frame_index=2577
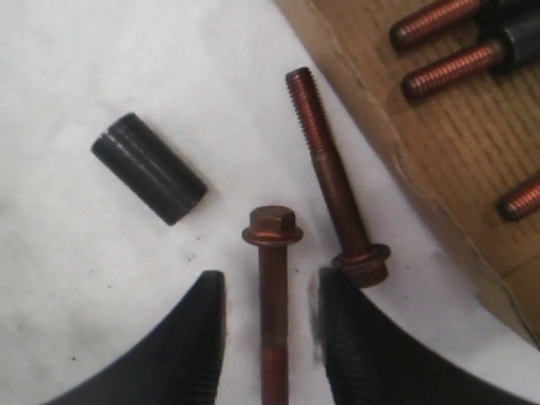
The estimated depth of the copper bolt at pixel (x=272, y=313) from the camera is 138mm.
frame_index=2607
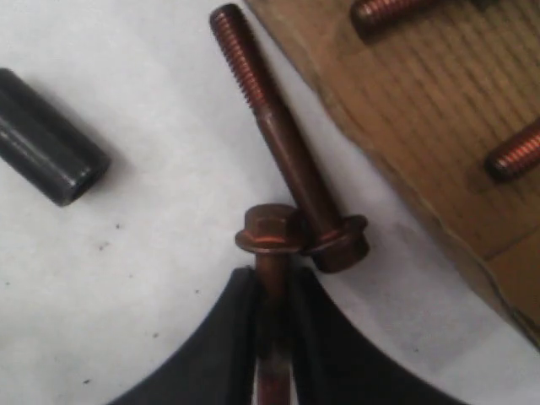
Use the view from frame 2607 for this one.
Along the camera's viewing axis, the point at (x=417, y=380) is 66mm out.
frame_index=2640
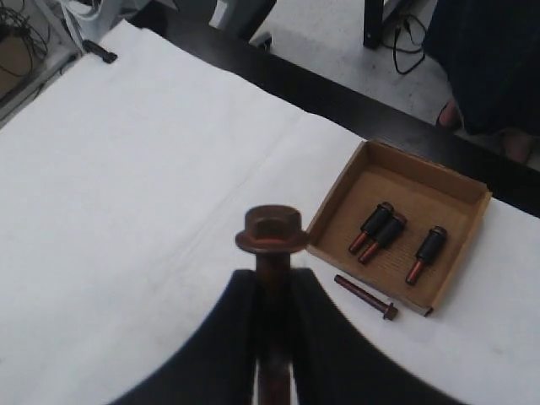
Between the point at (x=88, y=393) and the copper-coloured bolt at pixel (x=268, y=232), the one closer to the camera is the copper-coloured bolt at pixel (x=268, y=232).
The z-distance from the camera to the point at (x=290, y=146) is 574mm.
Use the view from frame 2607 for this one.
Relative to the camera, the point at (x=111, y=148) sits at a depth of 112mm.
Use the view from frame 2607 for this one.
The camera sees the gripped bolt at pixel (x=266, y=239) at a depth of 108mm.
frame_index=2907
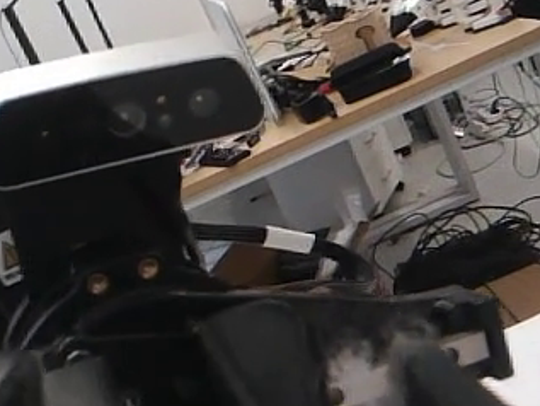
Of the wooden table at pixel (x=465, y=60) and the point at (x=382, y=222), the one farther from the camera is the point at (x=382, y=222).
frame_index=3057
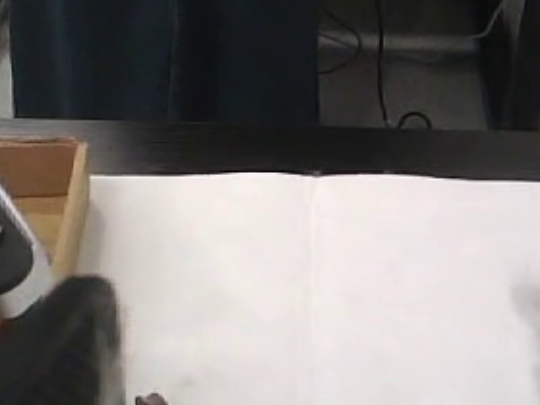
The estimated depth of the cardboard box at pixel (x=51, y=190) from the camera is 593mm.
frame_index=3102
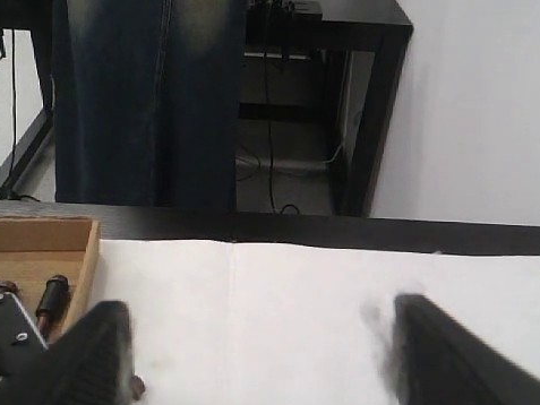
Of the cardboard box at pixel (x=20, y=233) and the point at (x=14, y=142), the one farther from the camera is the point at (x=14, y=142).
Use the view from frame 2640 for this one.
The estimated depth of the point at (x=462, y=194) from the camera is 487mm.
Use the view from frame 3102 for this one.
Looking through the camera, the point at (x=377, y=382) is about 476mm away.
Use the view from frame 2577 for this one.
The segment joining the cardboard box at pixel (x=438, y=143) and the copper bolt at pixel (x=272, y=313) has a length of 82mm.
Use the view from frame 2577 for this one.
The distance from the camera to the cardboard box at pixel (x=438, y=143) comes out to 145mm.
